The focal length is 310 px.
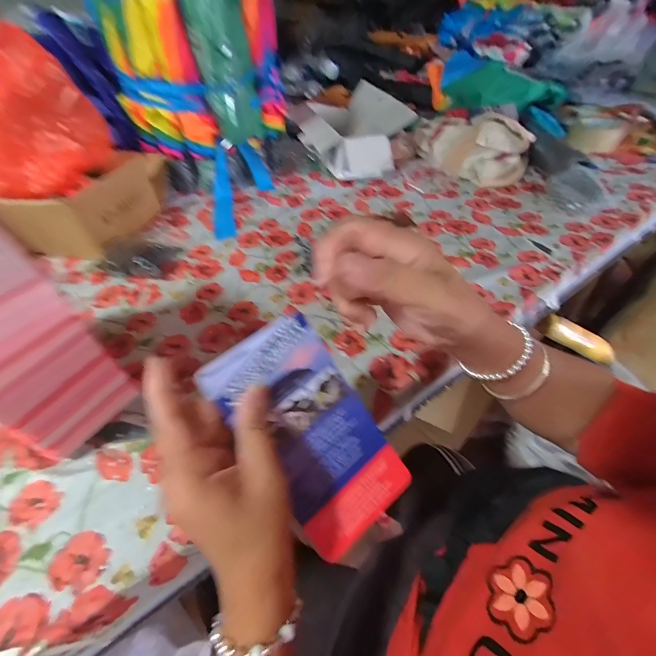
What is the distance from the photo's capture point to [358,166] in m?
0.711

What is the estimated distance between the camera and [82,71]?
0.650 metres

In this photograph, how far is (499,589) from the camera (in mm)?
196

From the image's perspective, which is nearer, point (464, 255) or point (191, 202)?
point (464, 255)

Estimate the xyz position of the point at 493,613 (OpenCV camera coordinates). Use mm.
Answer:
(99, 171, 188)

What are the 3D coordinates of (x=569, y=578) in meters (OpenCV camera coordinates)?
(0.139, 0.145, 0.181)

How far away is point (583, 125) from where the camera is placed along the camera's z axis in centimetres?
76.8

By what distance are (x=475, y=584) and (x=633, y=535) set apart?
0.104 metres

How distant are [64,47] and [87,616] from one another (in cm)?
94.2

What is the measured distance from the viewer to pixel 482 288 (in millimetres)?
434

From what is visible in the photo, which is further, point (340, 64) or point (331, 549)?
point (340, 64)

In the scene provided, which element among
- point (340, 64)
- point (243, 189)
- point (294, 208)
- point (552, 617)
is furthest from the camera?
point (340, 64)

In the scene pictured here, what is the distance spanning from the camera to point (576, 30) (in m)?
0.988

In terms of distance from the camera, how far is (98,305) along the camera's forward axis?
0.451 metres

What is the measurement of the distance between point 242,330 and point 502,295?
0.350m

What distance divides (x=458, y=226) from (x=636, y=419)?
380 millimetres

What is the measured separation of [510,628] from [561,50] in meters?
1.386

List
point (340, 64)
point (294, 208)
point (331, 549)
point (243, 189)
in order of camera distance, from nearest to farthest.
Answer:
point (331, 549)
point (294, 208)
point (243, 189)
point (340, 64)

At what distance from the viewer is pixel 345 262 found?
0.579ft

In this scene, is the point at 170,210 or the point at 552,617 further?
the point at 170,210

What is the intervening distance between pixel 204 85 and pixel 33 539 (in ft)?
2.116

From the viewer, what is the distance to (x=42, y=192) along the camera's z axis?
47.1 cm

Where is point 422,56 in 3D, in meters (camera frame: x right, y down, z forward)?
(0.262, -0.758, 0.875)
